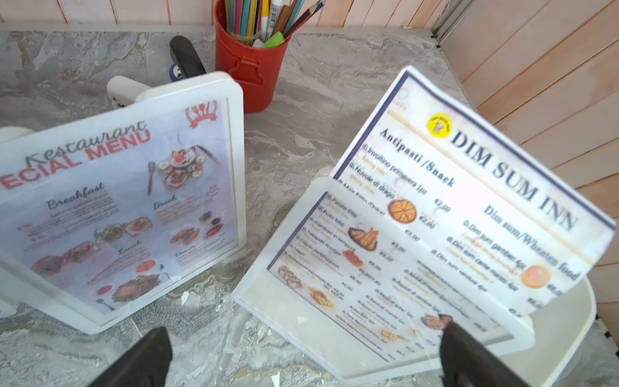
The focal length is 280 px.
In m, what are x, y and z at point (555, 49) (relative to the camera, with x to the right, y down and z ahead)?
(0.459, -0.252, 0.513)

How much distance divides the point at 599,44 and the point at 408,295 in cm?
58.6

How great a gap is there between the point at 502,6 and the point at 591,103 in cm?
24.3

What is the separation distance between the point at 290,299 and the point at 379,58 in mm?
479

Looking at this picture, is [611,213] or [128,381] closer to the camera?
[128,381]

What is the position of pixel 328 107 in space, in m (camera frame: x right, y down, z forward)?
(0.031, -0.136, 0.462)

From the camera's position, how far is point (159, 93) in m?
0.147

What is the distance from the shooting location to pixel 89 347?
10.44 inches

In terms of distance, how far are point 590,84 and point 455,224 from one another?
0.565 metres

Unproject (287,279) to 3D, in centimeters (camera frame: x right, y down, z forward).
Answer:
(-1.9, 6.9, 24.3)

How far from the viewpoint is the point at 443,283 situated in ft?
0.574

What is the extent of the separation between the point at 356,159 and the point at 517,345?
0.149m

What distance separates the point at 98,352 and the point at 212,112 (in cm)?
25.3

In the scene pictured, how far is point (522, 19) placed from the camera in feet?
1.778

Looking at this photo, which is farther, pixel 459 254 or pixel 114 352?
pixel 114 352

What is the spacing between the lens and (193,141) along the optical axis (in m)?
0.178

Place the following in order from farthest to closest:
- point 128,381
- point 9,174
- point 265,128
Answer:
1. point 265,128
2. point 9,174
3. point 128,381

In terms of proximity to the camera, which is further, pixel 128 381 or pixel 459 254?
pixel 459 254

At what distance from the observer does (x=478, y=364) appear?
77mm

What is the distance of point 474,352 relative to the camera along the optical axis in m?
0.080

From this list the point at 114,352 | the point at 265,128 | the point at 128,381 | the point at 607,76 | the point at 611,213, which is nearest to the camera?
the point at 128,381

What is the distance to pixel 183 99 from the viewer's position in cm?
15.4

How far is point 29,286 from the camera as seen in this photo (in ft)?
0.579
